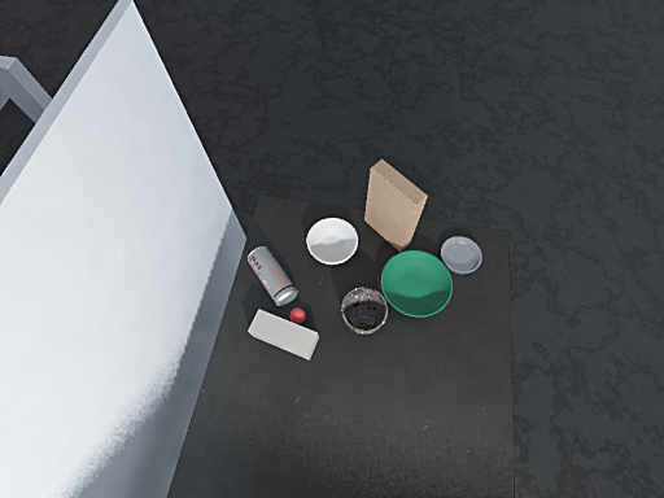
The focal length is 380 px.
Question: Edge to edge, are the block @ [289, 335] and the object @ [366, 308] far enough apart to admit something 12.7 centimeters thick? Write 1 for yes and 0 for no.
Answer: 0

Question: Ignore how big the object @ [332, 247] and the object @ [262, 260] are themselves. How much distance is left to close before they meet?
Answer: 7.2 centimeters.

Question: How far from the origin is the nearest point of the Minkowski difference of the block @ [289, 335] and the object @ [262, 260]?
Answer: 2.7 centimeters.

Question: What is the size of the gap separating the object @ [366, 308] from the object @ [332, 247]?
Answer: 7.9 centimeters.

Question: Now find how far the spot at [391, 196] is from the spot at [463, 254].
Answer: 25.5 centimeters.

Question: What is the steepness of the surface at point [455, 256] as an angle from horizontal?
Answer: 0°.

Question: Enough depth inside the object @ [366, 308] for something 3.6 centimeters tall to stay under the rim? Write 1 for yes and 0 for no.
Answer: 1

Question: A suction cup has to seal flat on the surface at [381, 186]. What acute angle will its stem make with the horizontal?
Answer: 1°.

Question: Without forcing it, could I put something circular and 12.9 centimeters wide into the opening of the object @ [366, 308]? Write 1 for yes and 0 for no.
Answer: 0

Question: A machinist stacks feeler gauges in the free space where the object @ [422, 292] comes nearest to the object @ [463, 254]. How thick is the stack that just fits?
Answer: 1.7 centimeters.

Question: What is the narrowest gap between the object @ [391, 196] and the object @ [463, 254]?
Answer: 7.1 centimeters.

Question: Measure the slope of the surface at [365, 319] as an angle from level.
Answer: 1°.

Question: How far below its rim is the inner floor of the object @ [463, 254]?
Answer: 1.6 centimeters.

